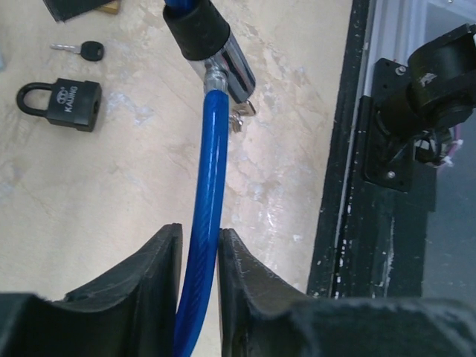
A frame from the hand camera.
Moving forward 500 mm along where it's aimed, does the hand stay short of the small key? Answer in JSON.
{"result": false}
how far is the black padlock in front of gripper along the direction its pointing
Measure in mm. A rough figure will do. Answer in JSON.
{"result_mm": 209}
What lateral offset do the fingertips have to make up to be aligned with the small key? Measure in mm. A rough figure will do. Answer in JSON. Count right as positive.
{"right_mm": -146}
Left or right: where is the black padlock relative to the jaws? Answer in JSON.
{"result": "left"}
